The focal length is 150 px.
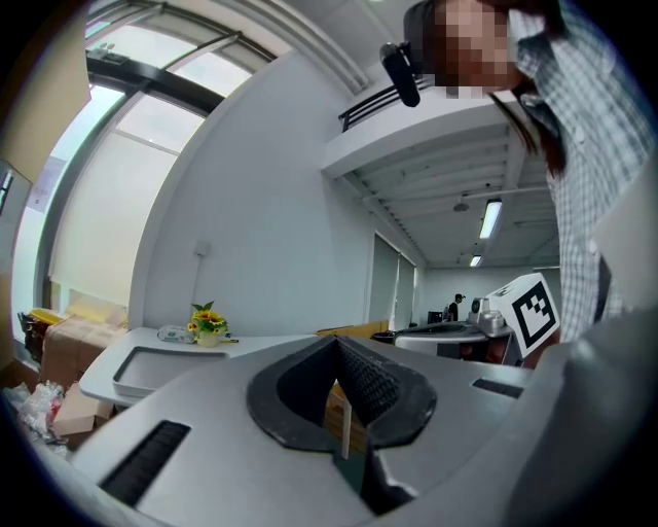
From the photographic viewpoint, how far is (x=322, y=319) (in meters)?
1.396

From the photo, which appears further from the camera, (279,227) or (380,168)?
(380,168)

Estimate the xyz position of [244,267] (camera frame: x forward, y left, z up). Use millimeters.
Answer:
(934, 565, -39)

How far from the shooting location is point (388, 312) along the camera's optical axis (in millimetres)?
2842

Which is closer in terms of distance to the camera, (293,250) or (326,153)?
(293,250)

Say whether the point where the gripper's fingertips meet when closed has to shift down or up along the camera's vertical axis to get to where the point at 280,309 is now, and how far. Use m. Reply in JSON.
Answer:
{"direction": "down", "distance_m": 0.307}

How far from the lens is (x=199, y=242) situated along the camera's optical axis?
2.396ft

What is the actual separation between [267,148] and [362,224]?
4.460 ft

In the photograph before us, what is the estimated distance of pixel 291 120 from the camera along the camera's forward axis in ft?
3.828

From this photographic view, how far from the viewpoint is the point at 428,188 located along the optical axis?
1661mm

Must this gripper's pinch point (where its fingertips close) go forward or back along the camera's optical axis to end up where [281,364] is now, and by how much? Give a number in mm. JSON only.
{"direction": "back", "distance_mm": 41}

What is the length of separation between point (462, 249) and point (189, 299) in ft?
14.686

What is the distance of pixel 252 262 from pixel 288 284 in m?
0.322

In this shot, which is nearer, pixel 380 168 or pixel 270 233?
pixel 270 233

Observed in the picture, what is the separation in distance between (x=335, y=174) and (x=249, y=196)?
3.071 feet

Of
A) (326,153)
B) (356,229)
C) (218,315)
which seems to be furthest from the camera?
(356,229)

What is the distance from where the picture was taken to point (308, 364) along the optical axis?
79mm

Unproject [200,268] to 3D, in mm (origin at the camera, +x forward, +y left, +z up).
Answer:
(745, 753, -41)

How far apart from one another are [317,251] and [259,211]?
59.3 cm

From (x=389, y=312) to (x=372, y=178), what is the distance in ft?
7.870

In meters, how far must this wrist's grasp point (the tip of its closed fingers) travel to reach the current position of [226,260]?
0.993

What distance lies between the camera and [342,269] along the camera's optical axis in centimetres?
164.0

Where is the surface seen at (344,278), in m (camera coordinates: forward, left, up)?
(1.660, -0.151, -0.187)

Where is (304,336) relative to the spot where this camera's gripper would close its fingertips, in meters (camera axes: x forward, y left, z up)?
(0.957, 0.200, -0.499)

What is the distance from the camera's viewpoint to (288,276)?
1.171 metres

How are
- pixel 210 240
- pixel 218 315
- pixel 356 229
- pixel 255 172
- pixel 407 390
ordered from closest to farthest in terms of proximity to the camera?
pixel 407 390 < pixel 218 315 < pixel 210 240 < pixel 255 172 < pixel 356 229

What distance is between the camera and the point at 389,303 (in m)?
2.876
